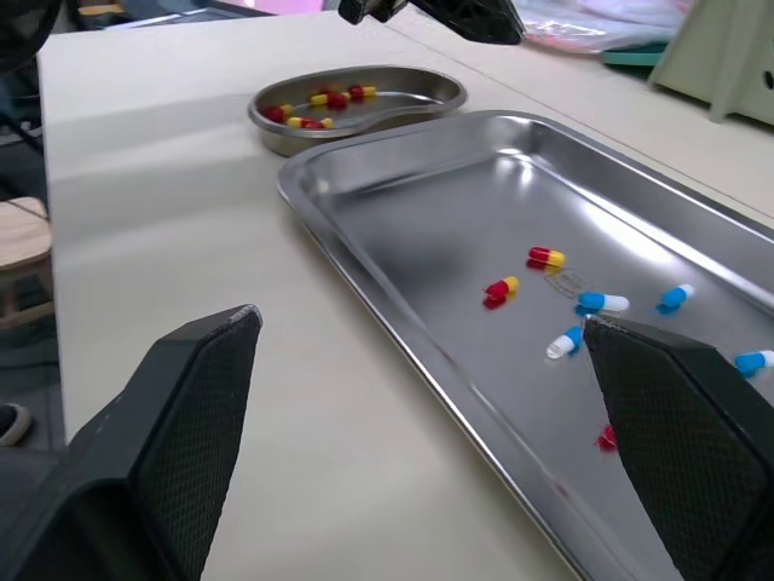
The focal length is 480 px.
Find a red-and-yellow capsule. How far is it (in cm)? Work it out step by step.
Pixel: (538, 253)
Endpoints: (530, 251), (564, 261)
Apparent size = sqrt((564 - 530)^2 + (261 - 251)^2) = 35 px
True size ≈ 1.8 cm
Distance = focal length * true size / apparent size = 480 * 1.8 / 35 = 24.7 cm
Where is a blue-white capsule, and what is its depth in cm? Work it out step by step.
Pixel: (595, 301)
Endpoints: (578, 299), (628, 305)
Apparent size = sqrt((628 - 578)^2 + (305 - 299)^2) = 50 px
True size ≈ 2.4 cm
Distance = focal length * true size / apparent size = 480 * 2.4 / 50 = 23.0 cm
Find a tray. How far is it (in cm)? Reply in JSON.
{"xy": [413, 96], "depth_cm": 42.3}
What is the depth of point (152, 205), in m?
0.29
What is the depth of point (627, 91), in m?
0.45
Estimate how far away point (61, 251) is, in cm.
26.1
